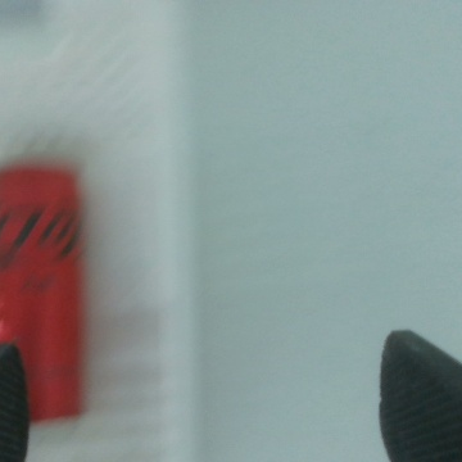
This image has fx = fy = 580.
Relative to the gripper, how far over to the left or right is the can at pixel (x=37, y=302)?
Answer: Looks like 7.6 centimeters to the left.
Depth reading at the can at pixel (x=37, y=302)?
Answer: It's 28.6 centimeters away.
